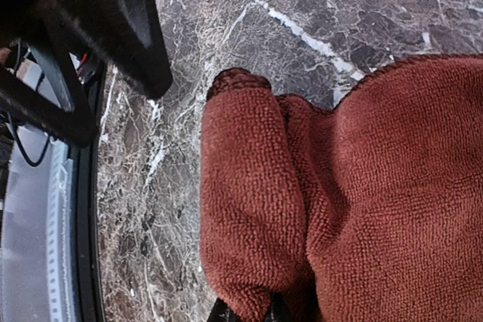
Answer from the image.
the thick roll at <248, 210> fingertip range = 3.9 cm.
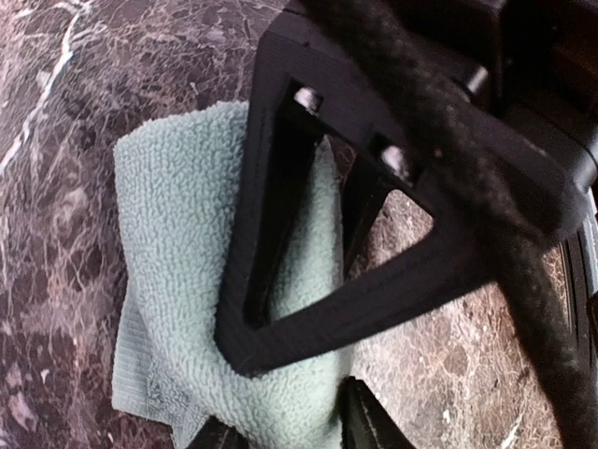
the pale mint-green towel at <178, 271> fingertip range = 5.6 cm.
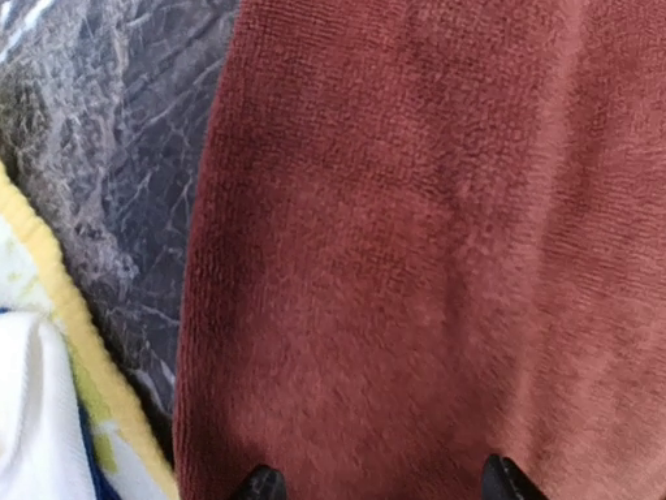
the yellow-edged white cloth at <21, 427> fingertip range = 10.5 cm.
